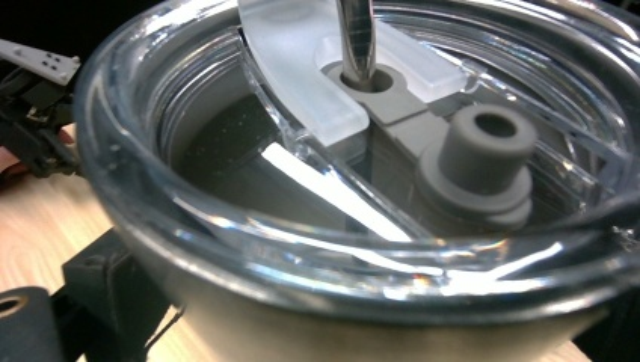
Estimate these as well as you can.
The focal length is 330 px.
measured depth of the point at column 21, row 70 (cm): 32.1
